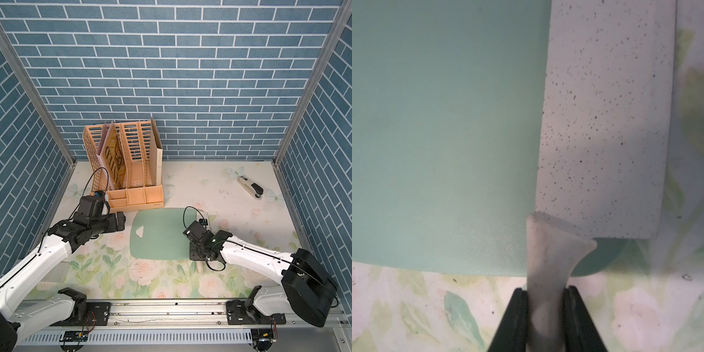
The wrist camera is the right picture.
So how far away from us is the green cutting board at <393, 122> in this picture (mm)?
Approximately 138 mm.
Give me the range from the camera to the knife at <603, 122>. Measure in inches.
It's roughly 3.9 in from the lens.
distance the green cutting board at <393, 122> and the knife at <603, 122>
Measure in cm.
Approximately 13.5 cm.
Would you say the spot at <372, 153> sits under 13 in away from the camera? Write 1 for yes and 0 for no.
1
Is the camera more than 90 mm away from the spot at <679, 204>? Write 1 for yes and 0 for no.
1
